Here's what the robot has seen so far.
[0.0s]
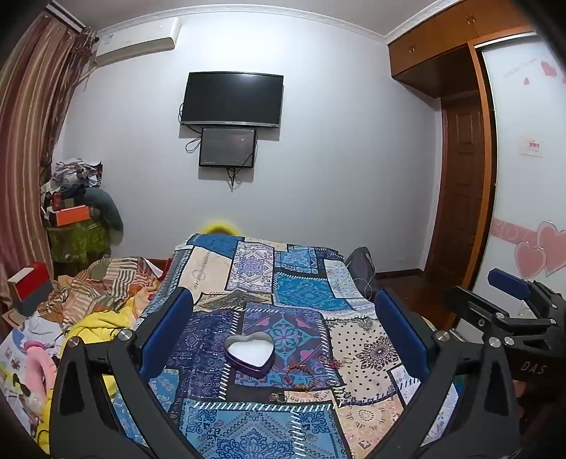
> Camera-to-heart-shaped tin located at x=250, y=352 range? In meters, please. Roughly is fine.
about 0.4 m
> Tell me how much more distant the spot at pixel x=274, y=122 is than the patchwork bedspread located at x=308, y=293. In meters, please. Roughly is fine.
about 0.7 m
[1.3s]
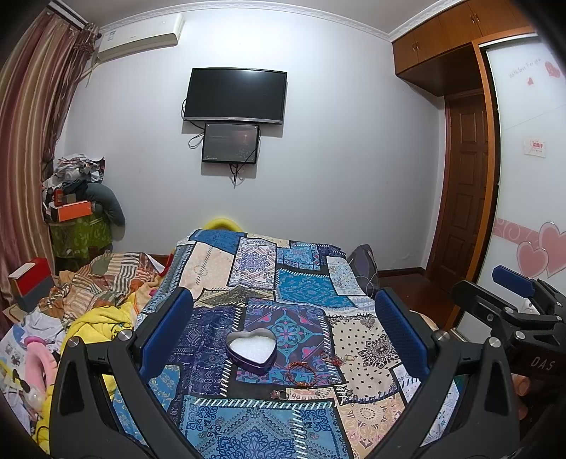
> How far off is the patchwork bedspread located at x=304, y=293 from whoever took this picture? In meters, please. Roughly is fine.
about 0.7 m
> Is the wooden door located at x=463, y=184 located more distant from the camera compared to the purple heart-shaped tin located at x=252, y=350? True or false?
true
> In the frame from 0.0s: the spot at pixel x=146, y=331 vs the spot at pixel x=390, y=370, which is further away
the spot at pixel x=390, y=370
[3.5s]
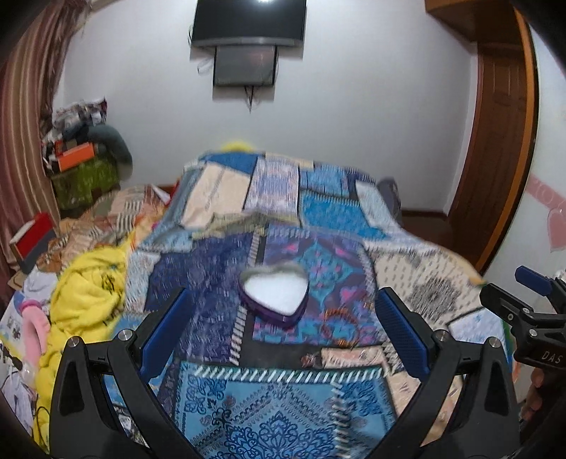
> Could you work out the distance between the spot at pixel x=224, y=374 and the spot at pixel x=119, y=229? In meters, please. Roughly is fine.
about 0.8 m
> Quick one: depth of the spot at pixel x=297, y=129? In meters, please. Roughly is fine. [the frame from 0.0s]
about 1.5 m
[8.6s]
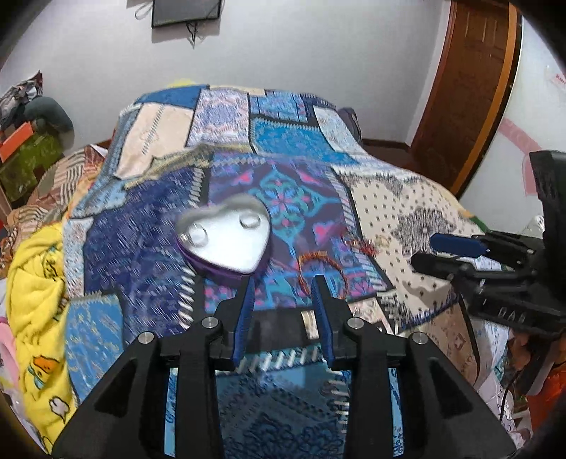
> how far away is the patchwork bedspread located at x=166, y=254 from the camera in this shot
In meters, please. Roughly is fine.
about 0.2 m
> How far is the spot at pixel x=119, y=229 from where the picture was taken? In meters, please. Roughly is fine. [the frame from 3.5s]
about 0.7 m
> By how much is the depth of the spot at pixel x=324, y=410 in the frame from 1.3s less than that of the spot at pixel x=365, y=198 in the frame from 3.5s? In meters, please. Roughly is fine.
0.5 m
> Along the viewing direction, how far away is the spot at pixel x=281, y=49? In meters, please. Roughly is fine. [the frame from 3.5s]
about 1.1 m
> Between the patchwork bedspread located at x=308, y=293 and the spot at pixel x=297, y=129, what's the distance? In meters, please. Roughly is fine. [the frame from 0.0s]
about 1.3 m
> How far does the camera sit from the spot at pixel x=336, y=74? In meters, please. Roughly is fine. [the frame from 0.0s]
about 1.5 m
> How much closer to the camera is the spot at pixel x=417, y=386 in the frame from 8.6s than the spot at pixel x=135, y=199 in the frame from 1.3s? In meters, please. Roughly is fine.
1.4 m
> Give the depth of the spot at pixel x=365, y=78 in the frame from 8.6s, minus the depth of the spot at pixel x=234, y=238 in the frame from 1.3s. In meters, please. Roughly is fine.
0.4 m
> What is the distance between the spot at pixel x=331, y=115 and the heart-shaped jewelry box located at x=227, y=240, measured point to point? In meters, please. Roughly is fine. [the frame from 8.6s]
about 0.7 m
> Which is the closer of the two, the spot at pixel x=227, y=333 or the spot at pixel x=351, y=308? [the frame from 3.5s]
the spot at pixel x=227, y=333
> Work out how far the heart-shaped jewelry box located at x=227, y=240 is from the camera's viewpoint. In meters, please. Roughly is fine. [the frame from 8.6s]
about 0.2 m
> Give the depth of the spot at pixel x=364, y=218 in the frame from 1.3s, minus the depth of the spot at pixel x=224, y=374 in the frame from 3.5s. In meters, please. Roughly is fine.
1.6 m
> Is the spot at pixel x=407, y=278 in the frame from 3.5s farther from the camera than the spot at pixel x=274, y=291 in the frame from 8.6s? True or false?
true
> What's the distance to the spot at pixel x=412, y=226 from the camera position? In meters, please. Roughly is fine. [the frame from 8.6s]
about 0.3 m
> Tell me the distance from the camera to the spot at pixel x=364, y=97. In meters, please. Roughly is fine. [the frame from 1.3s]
about 1.5 m
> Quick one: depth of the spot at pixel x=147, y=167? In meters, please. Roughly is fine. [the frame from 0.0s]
about 1.4 m
